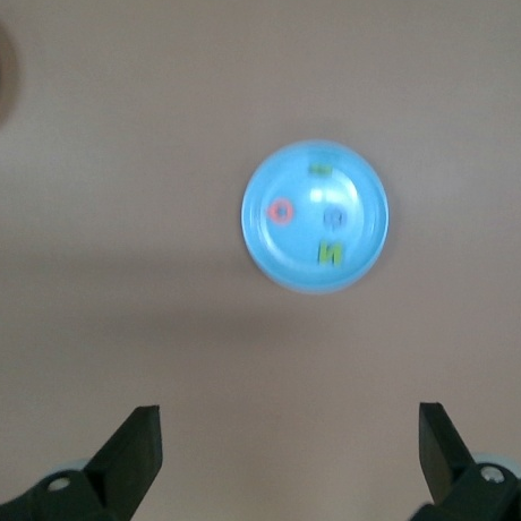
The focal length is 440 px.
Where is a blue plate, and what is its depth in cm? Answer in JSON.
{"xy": [314, 215], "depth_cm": 61.0}
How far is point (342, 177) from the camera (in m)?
0.602
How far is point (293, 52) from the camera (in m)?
0.593
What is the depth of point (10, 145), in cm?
60.9
